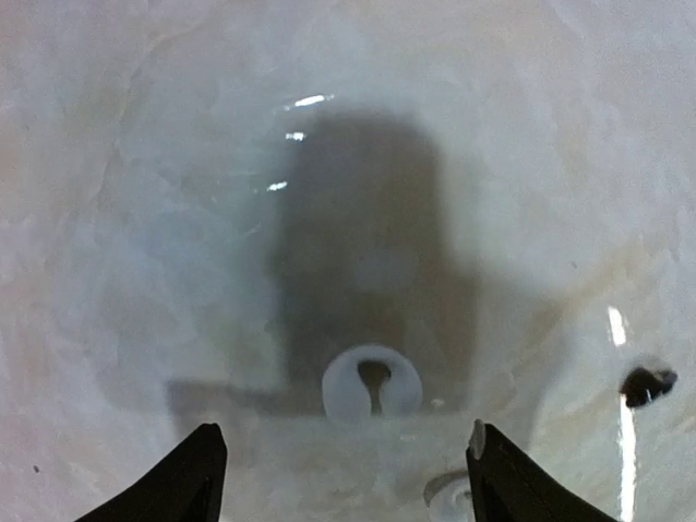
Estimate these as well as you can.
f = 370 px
Find the depth of the white earbud at (372, 387).
1) 2 in
2) 7 in
3) 4 in
4) 14 in
-> 3
camera to the point at (618, 307) distance pls
1) 7 in
2) 2 in
3) 4 in
4) 12 in
-> 3
distance the white earbud at (372, 387) and the point at (388, 73)
1) 2 in
2) 3 in
-> 2
Which sits further from the lens, the point at (388, 73) or the point at (129, 423)?
1) the point at (388, 73)
2) the point at (129, 423)
-> 2
